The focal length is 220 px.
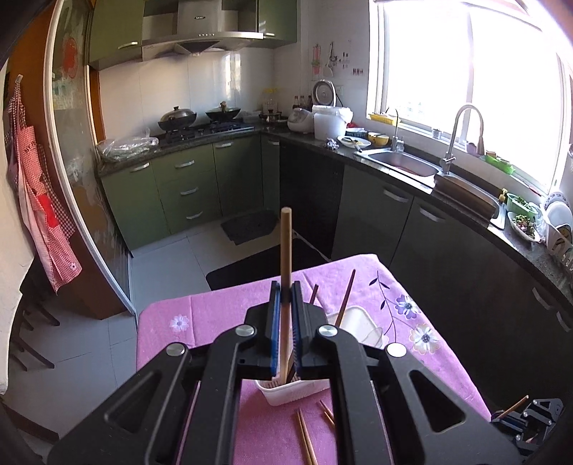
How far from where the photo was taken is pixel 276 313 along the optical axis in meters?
0.09

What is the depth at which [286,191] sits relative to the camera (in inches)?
63.44

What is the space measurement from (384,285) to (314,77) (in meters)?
1.86

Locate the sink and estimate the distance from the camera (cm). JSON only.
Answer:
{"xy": [401, 163], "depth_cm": 110.2}

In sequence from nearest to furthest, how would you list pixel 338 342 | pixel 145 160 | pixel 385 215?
pixel 338 342, pixel 385 215, pixel 145 160

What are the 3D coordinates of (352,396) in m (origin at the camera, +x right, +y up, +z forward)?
(0.019, -0.045, 0.047)

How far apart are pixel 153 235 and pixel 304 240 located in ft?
4.00

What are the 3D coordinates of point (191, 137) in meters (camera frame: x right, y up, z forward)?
(-0.698, 0.730, 1.435)

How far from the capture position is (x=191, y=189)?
1559 millimetres

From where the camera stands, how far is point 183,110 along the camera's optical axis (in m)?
1.38

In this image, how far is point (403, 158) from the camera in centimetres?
110.3

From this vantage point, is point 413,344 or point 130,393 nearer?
point 130,393

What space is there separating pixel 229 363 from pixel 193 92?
7.093 feet

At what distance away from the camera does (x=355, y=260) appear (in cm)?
53.3

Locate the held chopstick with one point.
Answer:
(285, 250)

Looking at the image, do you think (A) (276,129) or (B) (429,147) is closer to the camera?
(B) (429,147)

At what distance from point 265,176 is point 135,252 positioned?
1297 millimetres

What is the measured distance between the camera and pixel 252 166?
175.2 cm

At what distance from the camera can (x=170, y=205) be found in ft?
5.00
